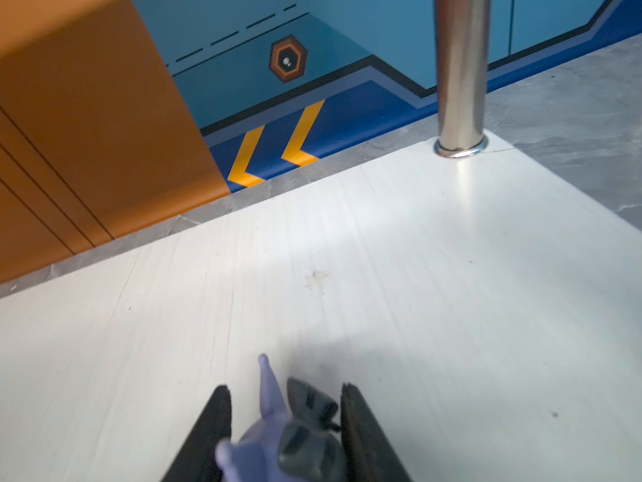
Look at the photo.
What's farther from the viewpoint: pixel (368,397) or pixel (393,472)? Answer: From the camera's viewpoint, the farther of pixel (368,397) and pixel (393,472) is pixel (368,397).
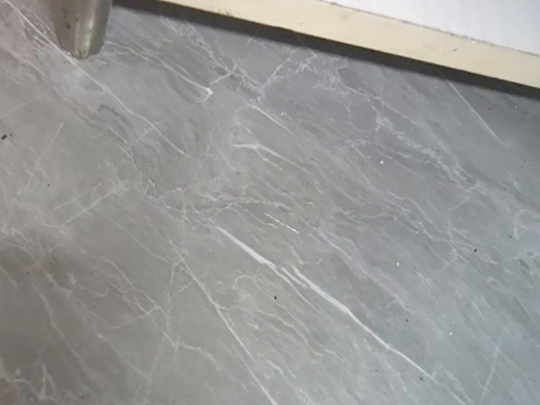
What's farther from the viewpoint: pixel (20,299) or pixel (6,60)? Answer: From the camera's viewpoint, the farther of pixel (20,299) and pixel (6,60) is pixel (6,60).
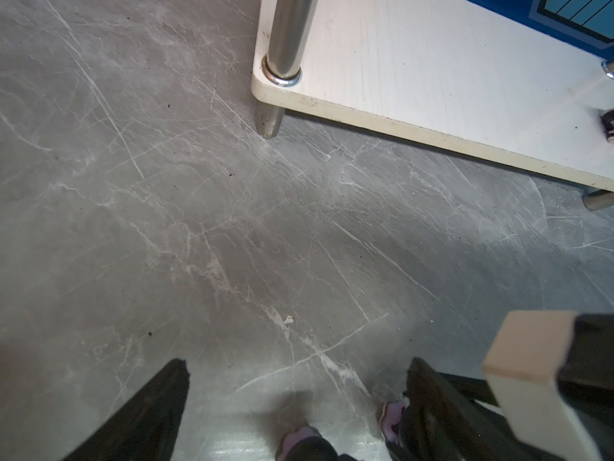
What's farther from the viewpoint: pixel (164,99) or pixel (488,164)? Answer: From the camera's viewpoint, the farther of pixel (164,99) and pixel (488,164) is pixel (488,164).
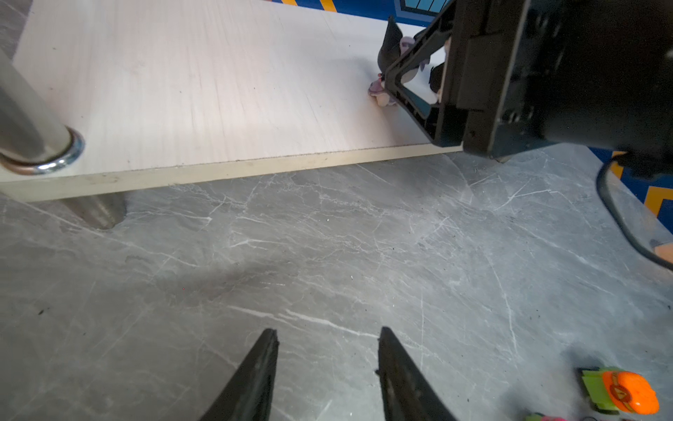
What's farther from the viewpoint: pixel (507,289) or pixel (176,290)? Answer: From the camera's viewpoint, the farther of pixel (507,289) and pixel (176,290) is pixel (507,289).
